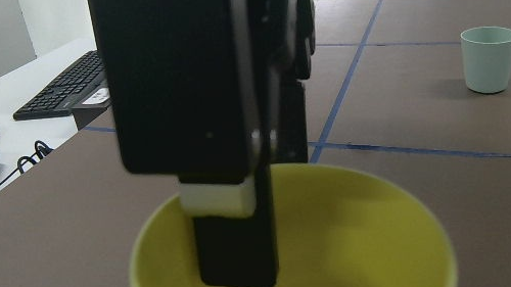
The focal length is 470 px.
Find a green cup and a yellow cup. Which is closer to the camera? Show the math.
Green cup: at (486, 45), depth ≈ 67.8 cm
Yellow cup: at (369, 262), depth ≈ 14.5 cm
Compare the depths: 14.5 < 67.8
Closer: yellow cup
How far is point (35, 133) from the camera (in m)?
1.019
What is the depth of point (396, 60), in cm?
87.2
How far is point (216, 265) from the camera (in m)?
0.136
